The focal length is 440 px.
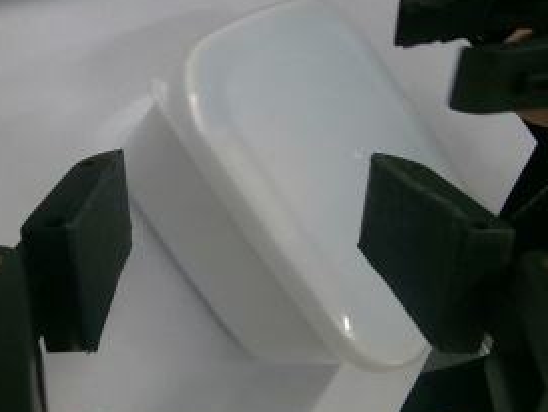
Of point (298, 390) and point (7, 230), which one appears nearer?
point (7, 230)

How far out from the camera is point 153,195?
16.5cm

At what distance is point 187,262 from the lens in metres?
0.17

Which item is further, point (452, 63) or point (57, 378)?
point (452, 63)

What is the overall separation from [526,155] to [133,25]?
0.42 m

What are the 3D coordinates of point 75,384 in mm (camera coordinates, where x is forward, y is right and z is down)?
(136, -65, 58)

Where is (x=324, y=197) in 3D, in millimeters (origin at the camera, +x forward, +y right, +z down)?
(143, 15, -3)

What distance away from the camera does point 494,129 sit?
0.45 metres

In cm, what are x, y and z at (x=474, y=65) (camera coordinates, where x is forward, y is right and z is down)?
(15.5, 6.7, -4.8)

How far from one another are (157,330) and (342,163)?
9.1 centimetres

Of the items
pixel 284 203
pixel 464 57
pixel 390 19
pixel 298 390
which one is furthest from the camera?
pixel 390 19

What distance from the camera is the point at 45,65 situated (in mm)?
164

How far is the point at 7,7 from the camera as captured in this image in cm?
16.0

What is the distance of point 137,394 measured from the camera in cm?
14.8

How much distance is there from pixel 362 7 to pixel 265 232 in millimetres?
300

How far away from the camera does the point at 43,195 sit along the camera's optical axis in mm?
148

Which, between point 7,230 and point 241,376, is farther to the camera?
point 241,376

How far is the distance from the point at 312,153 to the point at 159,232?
68mm

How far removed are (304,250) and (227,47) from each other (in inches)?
2.66

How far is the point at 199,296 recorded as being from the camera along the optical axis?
17.7 centimetres

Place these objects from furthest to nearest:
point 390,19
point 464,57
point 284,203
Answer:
point 390,19 > point 464,57 > point 284,203

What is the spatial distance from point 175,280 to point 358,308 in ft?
0.24

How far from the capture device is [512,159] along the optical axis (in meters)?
0.44
